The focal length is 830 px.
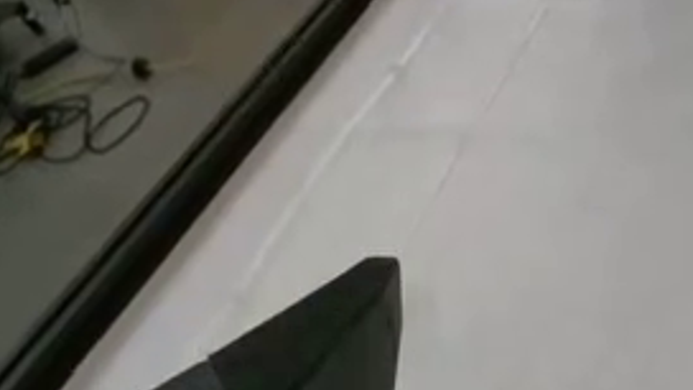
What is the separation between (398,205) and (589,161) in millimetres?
91

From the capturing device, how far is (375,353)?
3.71 inches

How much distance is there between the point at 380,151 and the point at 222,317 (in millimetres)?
109

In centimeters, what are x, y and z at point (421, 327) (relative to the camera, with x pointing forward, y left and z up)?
(32.7, -3.1, -5.2)

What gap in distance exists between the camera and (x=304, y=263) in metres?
0.385

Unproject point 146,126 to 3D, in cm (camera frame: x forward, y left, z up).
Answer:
(249.4, 54.7, 19.9)

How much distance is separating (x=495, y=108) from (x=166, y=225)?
17.5 cm

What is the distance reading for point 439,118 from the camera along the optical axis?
0.420 m

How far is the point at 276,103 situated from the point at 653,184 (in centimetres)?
24.0

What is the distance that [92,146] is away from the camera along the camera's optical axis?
255.0 cm

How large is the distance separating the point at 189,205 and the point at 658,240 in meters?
0.248

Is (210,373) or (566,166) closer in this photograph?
(210,373)

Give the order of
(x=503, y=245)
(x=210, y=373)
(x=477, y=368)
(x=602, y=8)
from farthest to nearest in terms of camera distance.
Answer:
1. (x=602, y=8)
2. (x=503, y=245)
3. (x=477, y=368)
4. (x=210, y=373)

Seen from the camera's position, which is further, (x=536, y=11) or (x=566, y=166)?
(x=536, y=11)

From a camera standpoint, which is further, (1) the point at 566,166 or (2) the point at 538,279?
(1) the point at 566,166

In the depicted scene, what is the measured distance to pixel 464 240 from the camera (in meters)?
0.349

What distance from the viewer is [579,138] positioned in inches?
14.25

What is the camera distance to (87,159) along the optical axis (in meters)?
2.499

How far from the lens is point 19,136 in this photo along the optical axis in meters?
2.780

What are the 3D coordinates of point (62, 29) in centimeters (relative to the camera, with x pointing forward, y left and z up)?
(331.3, 103.1, 62.4)

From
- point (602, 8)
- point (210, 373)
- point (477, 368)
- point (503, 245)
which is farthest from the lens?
point (602, 8)

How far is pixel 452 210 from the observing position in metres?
0.366

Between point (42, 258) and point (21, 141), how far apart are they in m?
0.654
